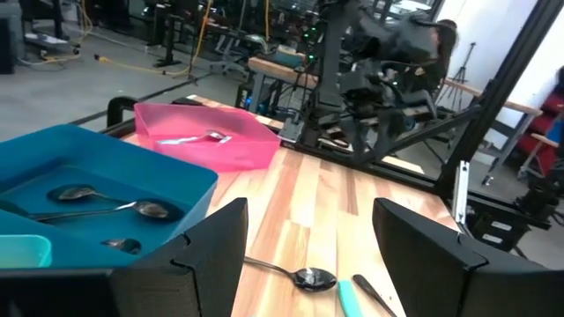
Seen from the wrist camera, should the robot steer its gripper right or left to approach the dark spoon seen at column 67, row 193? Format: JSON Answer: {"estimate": "left"}
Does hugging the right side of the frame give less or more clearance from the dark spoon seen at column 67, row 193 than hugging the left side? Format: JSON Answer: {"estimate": "more"}
